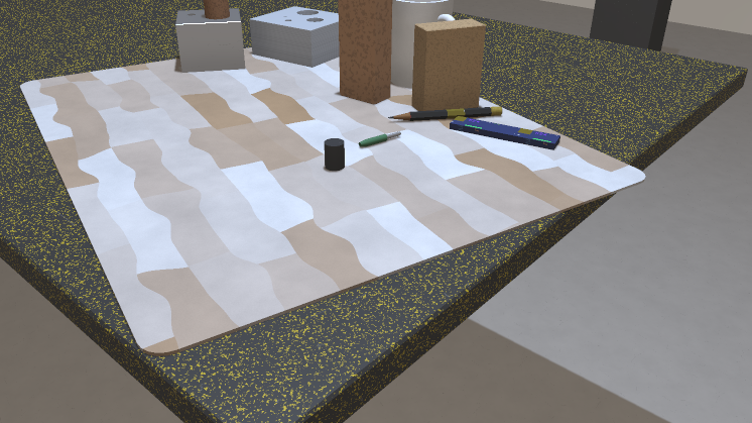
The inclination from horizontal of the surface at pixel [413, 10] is 88 degrees.
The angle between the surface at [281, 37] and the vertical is 0 degrees.
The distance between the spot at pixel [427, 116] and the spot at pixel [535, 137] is 114 millimeters.
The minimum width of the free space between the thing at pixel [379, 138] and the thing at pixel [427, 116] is 36 millimeters.
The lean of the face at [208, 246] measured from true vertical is 90 degrees.
